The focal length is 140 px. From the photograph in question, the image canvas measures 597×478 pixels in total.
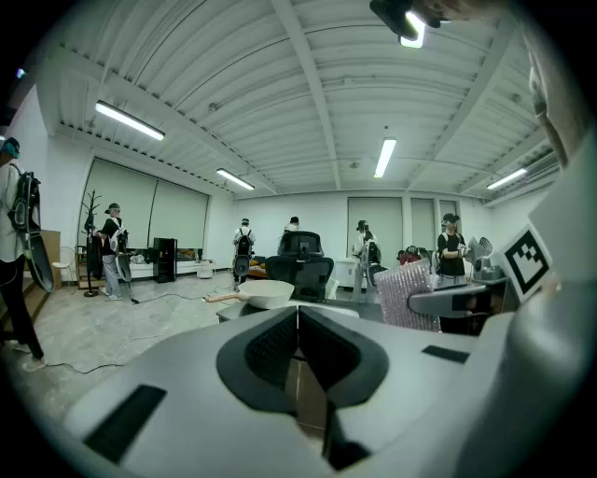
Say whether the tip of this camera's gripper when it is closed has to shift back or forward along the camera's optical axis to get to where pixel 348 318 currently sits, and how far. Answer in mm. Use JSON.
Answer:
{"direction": "back", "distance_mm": 27}

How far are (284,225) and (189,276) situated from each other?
3.283 m

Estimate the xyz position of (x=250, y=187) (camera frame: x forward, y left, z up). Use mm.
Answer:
(3519, 1234, 1351)

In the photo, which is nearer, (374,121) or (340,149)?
(374,121)

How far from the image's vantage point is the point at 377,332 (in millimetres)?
60

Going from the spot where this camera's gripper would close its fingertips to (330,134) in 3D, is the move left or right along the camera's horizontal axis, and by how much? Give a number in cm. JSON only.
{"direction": "right", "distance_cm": 50.6}

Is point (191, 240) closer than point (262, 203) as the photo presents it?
Yes

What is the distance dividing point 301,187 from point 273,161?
57.99 inches

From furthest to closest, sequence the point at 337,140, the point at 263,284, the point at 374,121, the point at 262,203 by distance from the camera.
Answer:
the point at 262,203 → the point at 337,140 → the point at 374,121 → the point at 263,284

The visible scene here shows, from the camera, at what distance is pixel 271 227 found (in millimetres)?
4575

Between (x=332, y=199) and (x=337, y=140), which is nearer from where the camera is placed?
(x=337, y=140)

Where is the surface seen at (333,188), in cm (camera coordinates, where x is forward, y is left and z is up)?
(388.0, -106.3, 144.6)

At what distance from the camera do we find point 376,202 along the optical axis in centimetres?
373.6

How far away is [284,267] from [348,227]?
337.9cm

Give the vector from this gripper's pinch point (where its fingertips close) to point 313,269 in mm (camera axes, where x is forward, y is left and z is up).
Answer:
(942, -122, -188)

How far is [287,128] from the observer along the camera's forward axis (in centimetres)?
191.9

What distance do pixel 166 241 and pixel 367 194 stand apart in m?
5.528

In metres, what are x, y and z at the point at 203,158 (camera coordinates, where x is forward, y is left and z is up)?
(2.647, 2.153, 1.847)

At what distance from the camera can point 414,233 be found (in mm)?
3273

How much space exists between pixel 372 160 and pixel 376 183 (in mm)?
1177

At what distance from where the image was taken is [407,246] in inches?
129.90

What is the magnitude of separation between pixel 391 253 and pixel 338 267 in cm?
164.8

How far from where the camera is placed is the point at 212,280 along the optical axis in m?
3.408

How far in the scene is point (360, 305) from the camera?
0.742m

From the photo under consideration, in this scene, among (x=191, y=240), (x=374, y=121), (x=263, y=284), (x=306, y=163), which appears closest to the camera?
(x=263, y=284)

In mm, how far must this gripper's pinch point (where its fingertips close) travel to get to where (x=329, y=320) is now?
29

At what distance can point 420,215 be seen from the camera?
323.2cm
